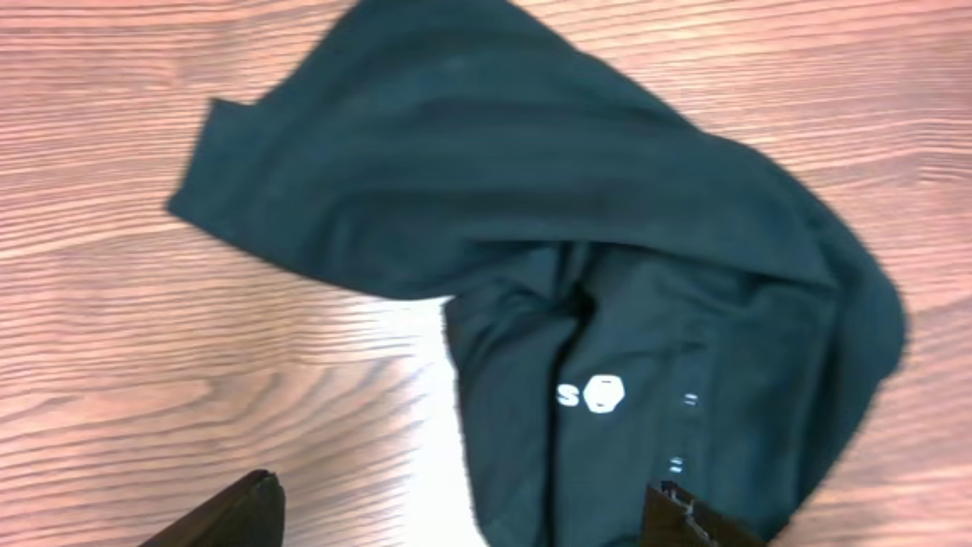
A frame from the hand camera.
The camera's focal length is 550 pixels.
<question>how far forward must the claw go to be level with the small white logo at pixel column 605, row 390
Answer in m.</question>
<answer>0.202 meters</answer>
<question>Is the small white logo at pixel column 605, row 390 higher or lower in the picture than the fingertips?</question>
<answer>higher</answer>
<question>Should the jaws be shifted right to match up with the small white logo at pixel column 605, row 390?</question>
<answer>yes</answer>
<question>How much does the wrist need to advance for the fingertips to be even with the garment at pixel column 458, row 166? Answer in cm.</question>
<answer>26.0 centimeters</answer>
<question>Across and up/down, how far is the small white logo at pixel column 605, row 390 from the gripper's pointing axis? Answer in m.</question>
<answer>right by 0.083 meters, then down by 0.117 meters</answer>
